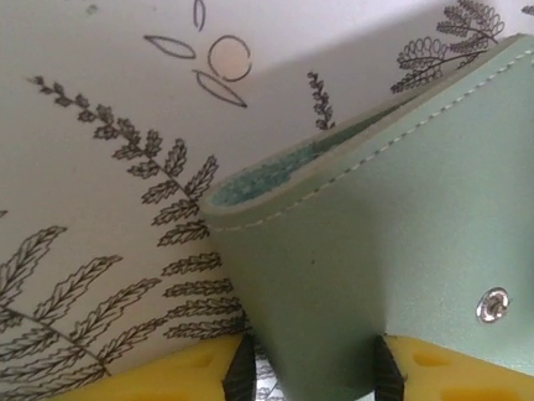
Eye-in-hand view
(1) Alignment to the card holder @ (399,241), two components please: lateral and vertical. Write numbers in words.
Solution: One inch right; one inch up
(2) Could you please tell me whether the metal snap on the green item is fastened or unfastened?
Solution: Unfastened
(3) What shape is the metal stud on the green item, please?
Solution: Round
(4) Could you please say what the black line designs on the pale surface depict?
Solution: They are drawings of leafy, fern-like plants.
